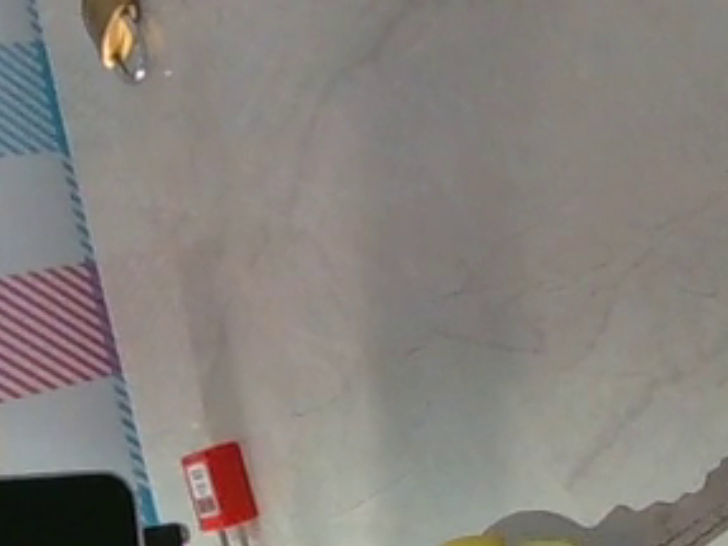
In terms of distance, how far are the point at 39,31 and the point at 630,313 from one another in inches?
24.20

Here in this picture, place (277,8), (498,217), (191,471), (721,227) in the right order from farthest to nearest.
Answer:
(191,471) → (277,8) → (498,217) → (721,227)

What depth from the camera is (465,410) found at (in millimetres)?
405

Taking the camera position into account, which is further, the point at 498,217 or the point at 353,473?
the point at 353,473

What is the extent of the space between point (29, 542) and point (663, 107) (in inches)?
8.22

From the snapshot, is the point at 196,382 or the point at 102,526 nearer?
the point at 102,526

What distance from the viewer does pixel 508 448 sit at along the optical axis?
38.5 cm

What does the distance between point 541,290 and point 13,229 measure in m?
0.52

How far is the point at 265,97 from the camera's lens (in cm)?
49.2

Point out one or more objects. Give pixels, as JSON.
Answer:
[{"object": "key", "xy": [691, 499]}]

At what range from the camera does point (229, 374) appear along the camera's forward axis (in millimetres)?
578

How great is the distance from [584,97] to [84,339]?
0.54 meters

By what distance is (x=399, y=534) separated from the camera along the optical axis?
0.46 metres

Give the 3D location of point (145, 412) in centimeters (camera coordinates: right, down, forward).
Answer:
(-14.3, 9.2, 69.6)

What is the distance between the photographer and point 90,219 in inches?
28.38

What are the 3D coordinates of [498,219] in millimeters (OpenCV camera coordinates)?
(50, -20, 366)

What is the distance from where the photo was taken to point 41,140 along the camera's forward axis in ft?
2.57

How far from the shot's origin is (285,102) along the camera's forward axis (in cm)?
47.6
